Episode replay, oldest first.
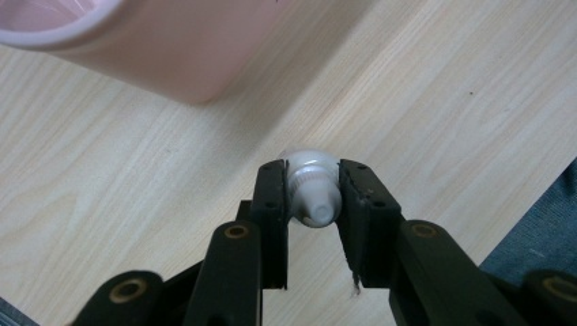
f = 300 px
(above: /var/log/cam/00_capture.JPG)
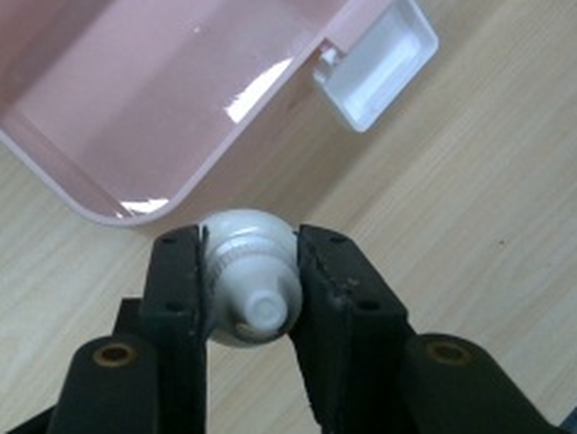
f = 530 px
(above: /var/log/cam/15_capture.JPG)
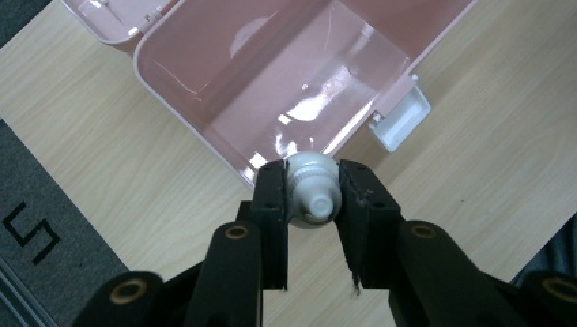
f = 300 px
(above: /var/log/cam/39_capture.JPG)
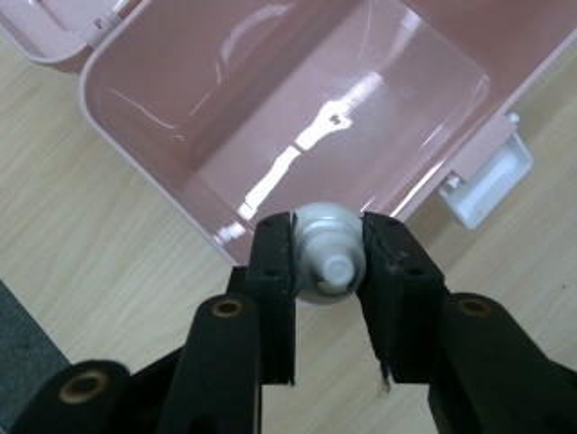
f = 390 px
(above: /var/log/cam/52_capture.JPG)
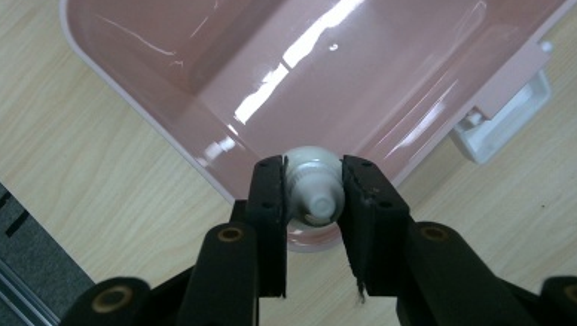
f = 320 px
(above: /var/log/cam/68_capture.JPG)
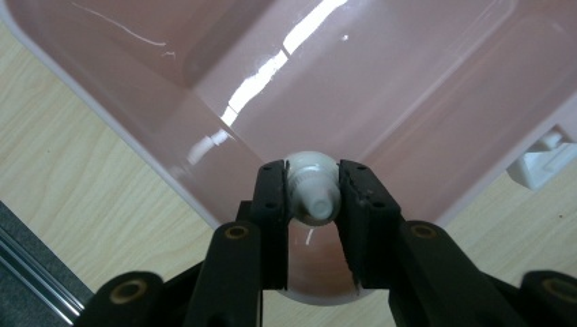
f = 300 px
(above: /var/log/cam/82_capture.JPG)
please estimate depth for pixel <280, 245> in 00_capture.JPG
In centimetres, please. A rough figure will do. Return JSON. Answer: {"value_cm": 8}
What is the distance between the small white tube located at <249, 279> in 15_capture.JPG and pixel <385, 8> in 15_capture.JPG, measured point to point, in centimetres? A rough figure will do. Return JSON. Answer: {"value_cm": 12}
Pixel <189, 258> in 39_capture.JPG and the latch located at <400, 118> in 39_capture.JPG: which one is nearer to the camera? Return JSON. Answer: {"value": "latch located at <400, 118> in 39_capture.JPG"}
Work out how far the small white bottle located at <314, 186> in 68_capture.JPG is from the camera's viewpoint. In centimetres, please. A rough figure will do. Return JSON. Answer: {"value_cm": 9}
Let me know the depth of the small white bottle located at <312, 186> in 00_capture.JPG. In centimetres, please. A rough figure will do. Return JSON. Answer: {"value_cm": 9}
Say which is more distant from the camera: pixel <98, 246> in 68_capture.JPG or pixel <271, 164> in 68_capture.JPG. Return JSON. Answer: {"value": "pixel <98, 246> in 68_capture.JPG"}
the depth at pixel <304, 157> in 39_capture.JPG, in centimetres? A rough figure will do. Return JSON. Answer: {"value_cm": 11}
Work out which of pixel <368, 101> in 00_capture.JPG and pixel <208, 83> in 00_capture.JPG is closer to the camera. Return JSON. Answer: {"value": "pixel <208, 83> in 00_capture.JPG"}
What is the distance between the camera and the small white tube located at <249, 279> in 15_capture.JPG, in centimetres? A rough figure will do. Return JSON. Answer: {"value_cm": 9}
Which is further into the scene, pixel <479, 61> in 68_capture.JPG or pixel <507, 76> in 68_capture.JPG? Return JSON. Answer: {"value": "pixel <479, 61> in 68_capture.JPG"}
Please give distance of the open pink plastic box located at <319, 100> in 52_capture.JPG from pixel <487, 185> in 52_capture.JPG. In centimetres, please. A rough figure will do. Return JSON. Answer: {"value_cm": 15}
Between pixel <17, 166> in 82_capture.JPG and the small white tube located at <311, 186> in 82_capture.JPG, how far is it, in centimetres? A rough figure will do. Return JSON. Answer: {"value_cm": 26}
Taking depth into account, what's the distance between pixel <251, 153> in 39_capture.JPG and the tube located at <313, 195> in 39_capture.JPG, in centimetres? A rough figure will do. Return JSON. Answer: {"value_cm": 23}
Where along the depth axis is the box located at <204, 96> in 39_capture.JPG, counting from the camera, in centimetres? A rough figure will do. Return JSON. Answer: {"value_cm": 32}
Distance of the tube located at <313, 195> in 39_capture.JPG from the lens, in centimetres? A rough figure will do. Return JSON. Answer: {"value_cm": 9}
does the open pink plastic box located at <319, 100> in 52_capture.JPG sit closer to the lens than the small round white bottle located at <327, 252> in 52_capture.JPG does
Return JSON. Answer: {"value": false}
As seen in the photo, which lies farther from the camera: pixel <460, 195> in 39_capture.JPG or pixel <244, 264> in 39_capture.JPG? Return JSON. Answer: {"value": "pixel <460, 195> in 39_capture.JPG"}
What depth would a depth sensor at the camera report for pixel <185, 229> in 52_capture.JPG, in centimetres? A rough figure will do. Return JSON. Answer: {"value_cm": 30}
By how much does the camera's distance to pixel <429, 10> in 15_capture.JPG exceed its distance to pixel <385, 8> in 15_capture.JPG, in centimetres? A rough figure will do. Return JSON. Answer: {"value_cm": 14}
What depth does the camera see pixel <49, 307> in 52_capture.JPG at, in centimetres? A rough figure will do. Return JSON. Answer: {"value_cm": 31}
